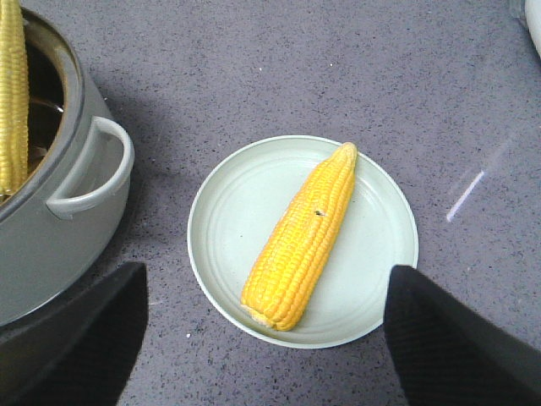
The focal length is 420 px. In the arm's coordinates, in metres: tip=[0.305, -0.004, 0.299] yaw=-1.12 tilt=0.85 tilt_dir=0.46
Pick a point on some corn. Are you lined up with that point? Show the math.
Corn: at (288, 266)
Spot straight below the gripper: (265, 366)
Gap right in the image ≈ 0.016 m
Gap up in the image ≈ 0.066 m
Image right, in the arm's axes = (cos(yaw), sin(yaw)) = (cos(-1.12), sin(-1.12)) = (0.436, -0.900)
Image up, in the arm's axes = (-sin(yaw), cos(yaw)) = (0.900, 0.436)
Move = gap right * image right + gap up * image up = 0.016 * (0.436, -0.900) + 0.066 * (0.900, 0.436) = (0.066, 0.014) m
Goal = tip + move = (0.305, -0.004) + (0.066, 0.014) = (0.371, 0.010) m
Length of the move = sqrt(0.066^2 + 0.014^2) = 0.067 m
Lined up (within 0.02 m)? 0.067 >= 0.02, so no
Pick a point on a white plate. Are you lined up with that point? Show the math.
White plate: at (243, 198)
Spot straight below the gripper: (265, 366)
Gap right in the image ≈ -0.022 m
Gap up in the image ≈ 0.144 m
Image right, in the arm's axes = (cos(yaw), sin(yaw)) = (cos(-1.12), sin(-1.12)) = (0.436, -0.900)
Image up, in the arm's axes = (-sin(yaw), cos(yaw)) = (0.900, 0.436)
Move = gap right * image right + gap up * image up = -0.022 * (0.436, -0.900) + 0.144 * (0.900, 0.436) = (0.120, 0.083) m
Goal = tip + move = (0.305, -0.004) + (0.120, 0.083) = (0.425, 0.079) m
Length of the move = sqrt(0.120^2 + 0.083^2) = 0.146 m
Lined up (within 0.02 m)? 0.146 >= 0.02, so no
